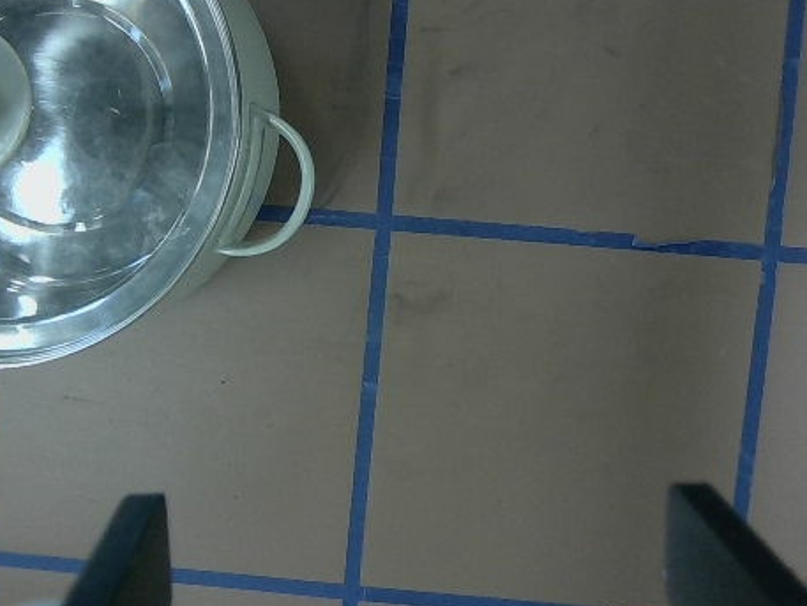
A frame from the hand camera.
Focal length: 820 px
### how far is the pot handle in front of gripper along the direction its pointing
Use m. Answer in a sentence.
That'd be 0.234 m.

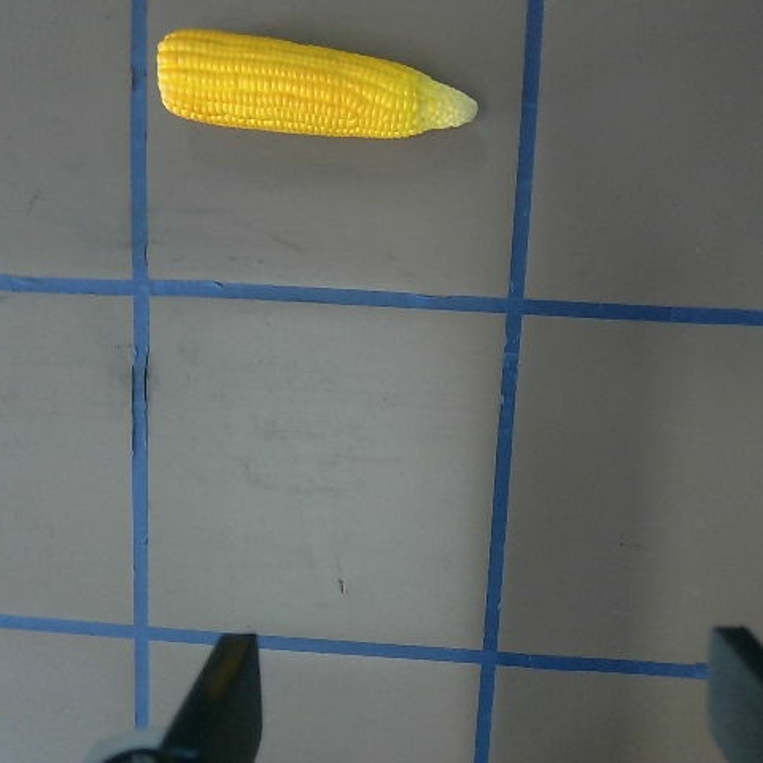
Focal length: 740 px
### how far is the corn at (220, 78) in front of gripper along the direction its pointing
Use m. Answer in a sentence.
That'd be 0.273 m.

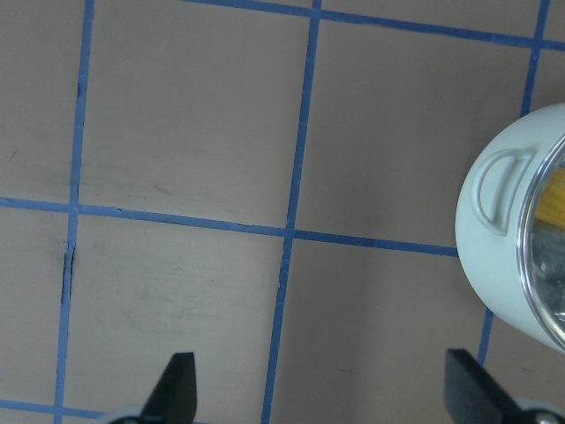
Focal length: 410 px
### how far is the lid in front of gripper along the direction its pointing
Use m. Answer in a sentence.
That'd be 0.235 m.

